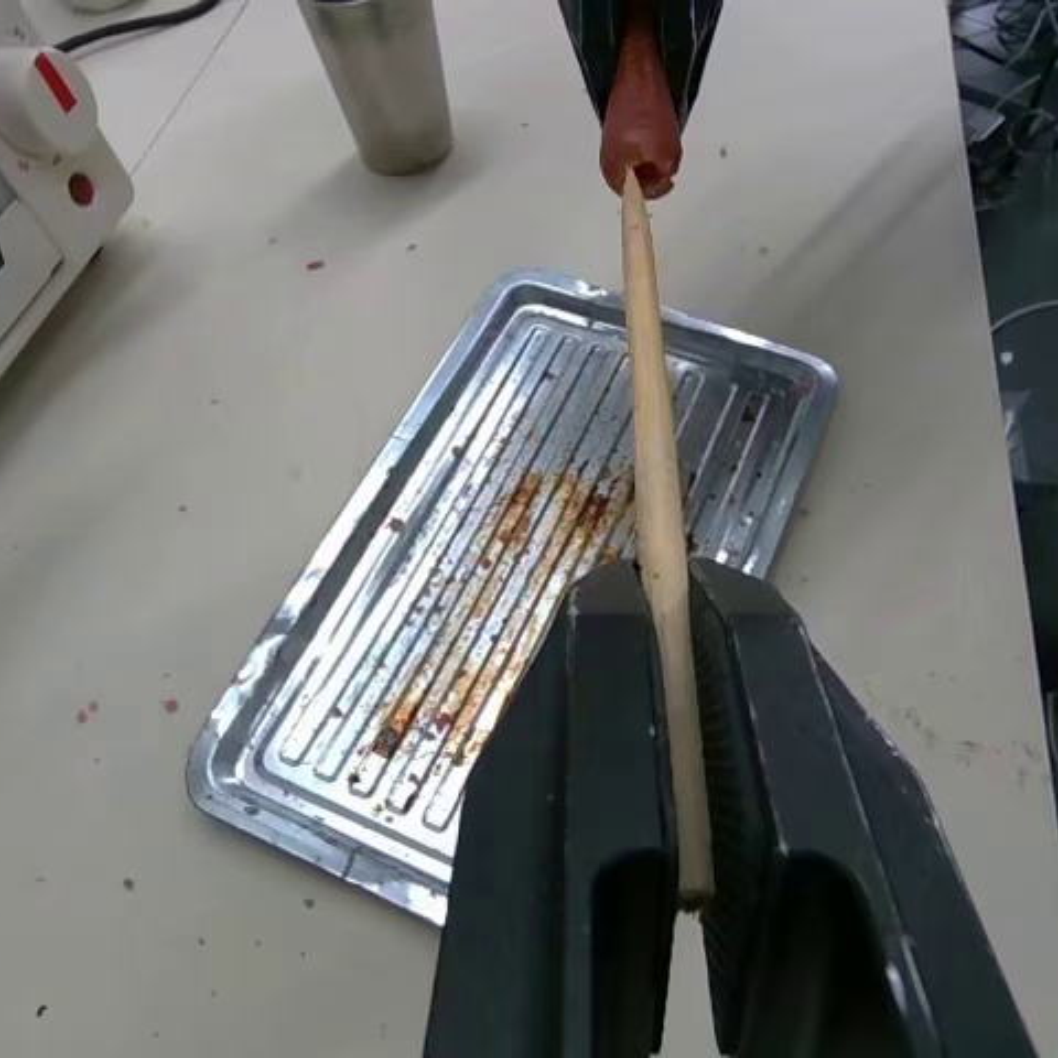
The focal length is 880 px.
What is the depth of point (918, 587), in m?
0.27
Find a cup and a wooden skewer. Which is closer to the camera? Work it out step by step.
Cup: at (382, 80), depth ~ 36.5 cm
Wooden skewer: at (651, 474), depth ~ 10.1 cm
Depths: 10.1 < 36.5
Answer: wooden skewer
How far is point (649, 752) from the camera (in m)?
0.06
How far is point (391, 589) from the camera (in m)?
0.29
